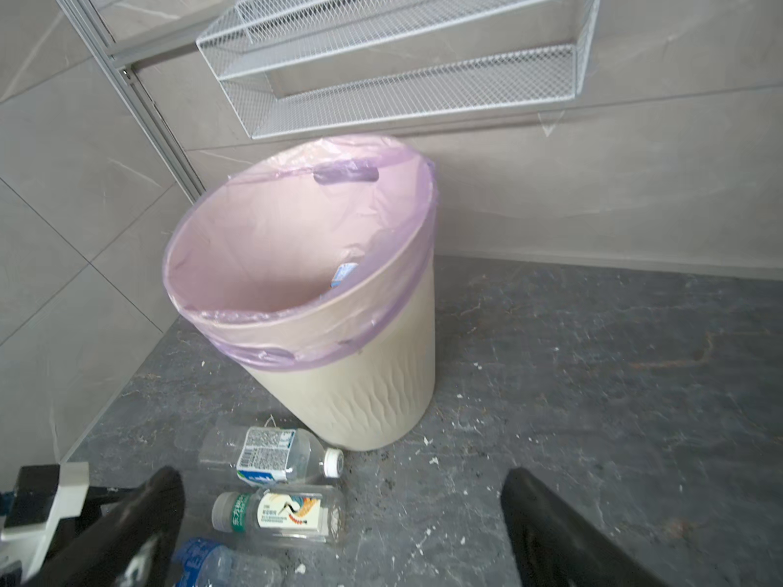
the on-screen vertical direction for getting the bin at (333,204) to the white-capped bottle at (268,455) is down
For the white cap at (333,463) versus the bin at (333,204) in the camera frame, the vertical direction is down.
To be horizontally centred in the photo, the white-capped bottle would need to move right.
